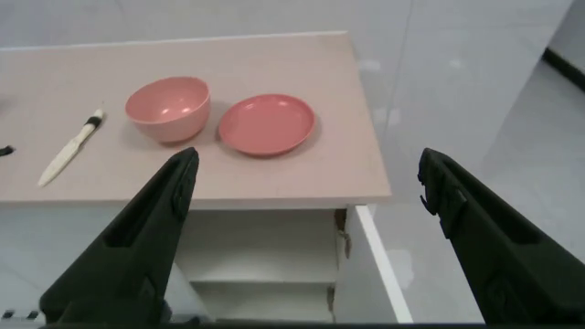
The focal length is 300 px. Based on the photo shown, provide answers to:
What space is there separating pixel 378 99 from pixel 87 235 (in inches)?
35.34

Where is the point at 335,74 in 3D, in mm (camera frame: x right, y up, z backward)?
(102, 202, -661)

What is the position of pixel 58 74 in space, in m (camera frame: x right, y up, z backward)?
(-0.617, 0.242, -0.785)

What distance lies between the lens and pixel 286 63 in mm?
717

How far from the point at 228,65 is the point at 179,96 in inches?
8.25

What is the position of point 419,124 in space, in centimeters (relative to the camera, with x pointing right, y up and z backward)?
(47.6, 15.0, -109.3)

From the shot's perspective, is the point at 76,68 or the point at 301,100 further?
the point at 76,68

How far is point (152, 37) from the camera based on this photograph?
88.5 centimetres

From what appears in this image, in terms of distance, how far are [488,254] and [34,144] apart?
737 millimetres

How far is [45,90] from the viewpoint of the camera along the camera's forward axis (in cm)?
72.5

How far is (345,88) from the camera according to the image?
0.619 m

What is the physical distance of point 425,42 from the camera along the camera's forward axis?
0.856 meters

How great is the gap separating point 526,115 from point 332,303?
1.564 meters

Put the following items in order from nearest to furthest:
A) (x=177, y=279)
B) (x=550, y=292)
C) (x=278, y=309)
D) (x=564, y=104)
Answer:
1. (x=550, y=292)
2. (x=177, y=279)
3. (x=278, y=309)
4. (x=564, y=104)

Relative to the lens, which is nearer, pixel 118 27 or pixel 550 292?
pixel 550 292

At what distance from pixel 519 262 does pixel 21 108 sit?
35.95 inches

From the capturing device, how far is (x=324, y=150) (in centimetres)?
49.1

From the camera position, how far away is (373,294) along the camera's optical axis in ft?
1.367

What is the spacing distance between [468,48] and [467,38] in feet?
0.113

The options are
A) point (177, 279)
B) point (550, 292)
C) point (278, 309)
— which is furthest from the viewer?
point (278, 309)

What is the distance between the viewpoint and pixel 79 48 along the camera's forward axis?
89.7 cm

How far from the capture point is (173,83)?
56.1cm
